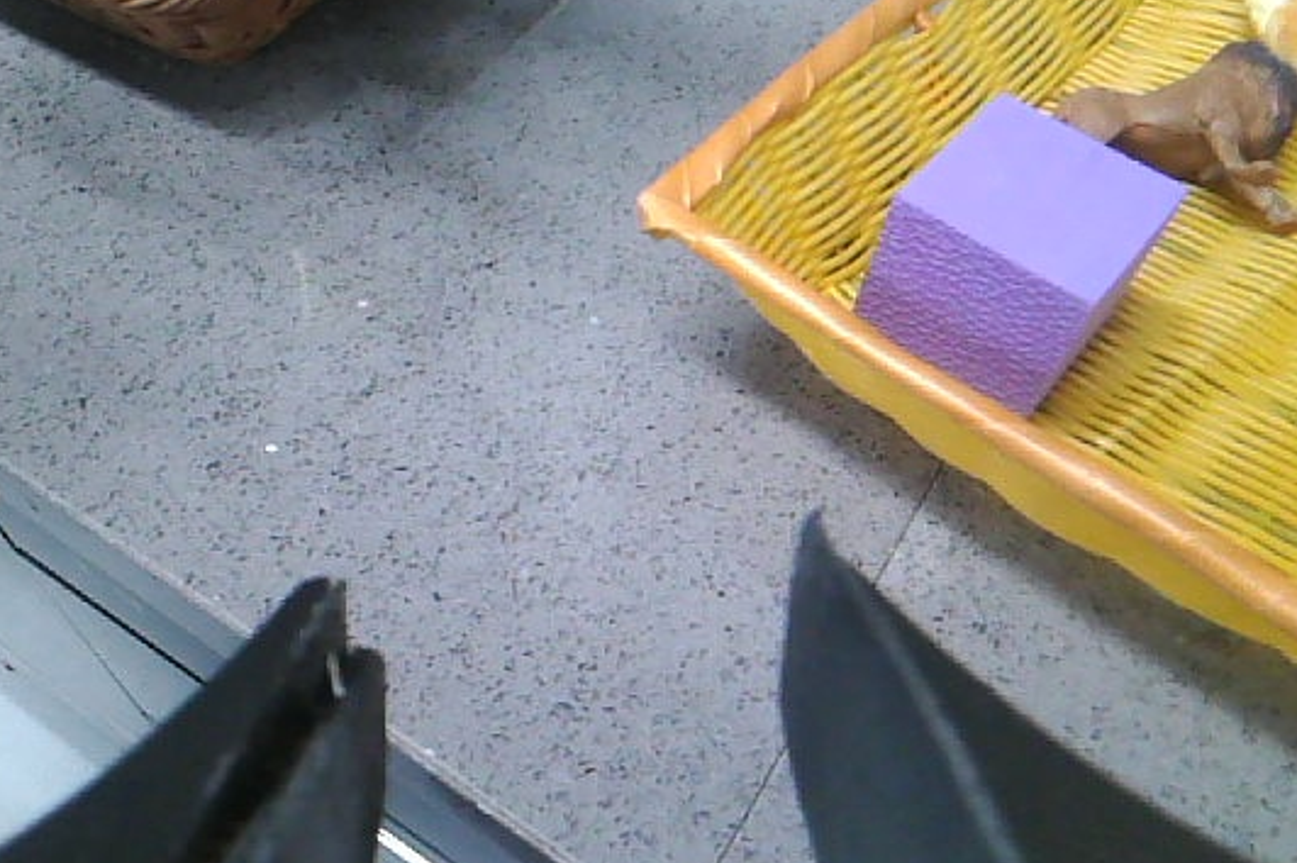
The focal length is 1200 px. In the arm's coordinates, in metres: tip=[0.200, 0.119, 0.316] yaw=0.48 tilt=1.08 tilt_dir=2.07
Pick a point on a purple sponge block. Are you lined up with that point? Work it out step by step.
Purple sponge block: at (1015, 240)
Going straight down, the gripper lands: below the picture
Offset right in the picture ≈ 0.115 m
Offset up in the picture ≈ 0.178 m
Picture right, in the arm's axes = (cos(yaw), sin(yaw)) = (cos(0.48), sin(0.48)) = (0.887, 0.462)
Picture up, in the arm's axes = (-sin(yaw), cos(yaw)) = (-0.462, 0.887)
Move = offset right × picture right + offset up × picture up = 0.115 × (0.887, 0.462) + 0.178 × (-0.462, 0.887) = (0.020, 0.211) m
Goal = tip + move = (0.200, 0.119) + (0.020, 0.211) = (0.220, 0.330) m
Length of the move = √(0.020² + 0.211²) = 0.212 m
Lined up (within 0.02 m)? 0.212 ≥ 0.02, so no
